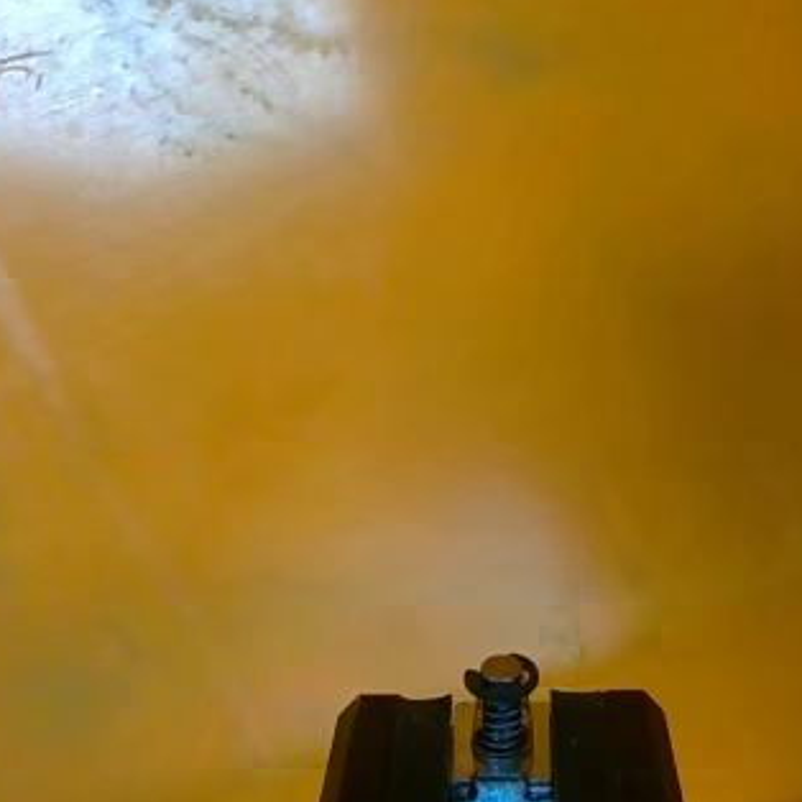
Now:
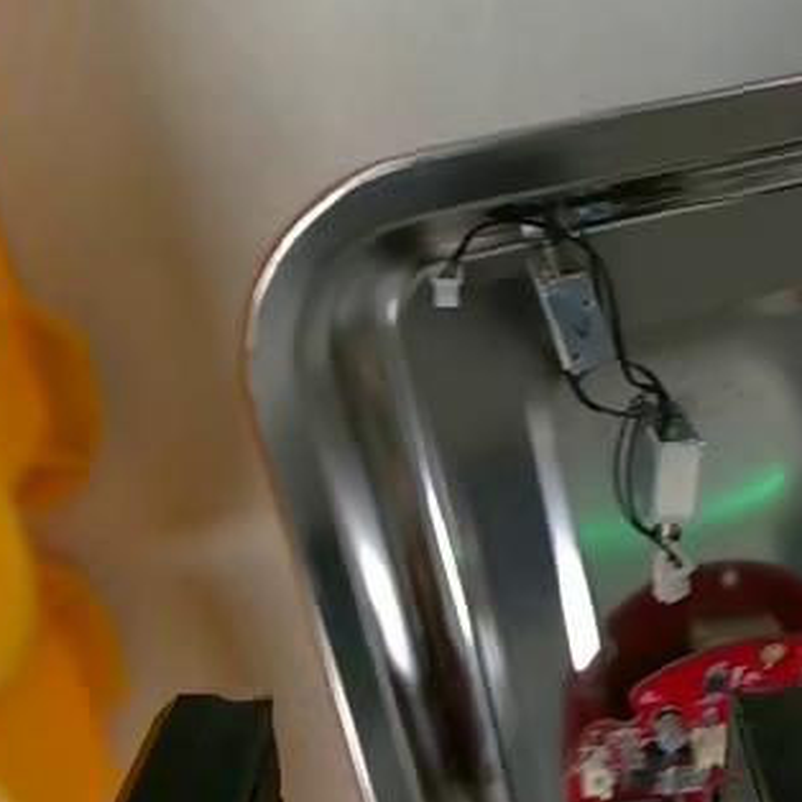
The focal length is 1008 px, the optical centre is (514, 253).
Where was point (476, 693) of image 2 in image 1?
out of view
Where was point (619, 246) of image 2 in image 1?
out of view
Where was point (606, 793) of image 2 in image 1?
out of view
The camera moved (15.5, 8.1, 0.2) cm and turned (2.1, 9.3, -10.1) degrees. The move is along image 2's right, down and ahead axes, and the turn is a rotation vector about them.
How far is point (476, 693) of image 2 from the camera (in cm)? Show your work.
Same point in image 1: out of view, so can't triangulate
Depth by eye: about 23.9 cm
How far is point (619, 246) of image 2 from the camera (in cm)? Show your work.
Same point in image 1: out of view, so can't triangulate
Depth by eye: about 21.6 cm
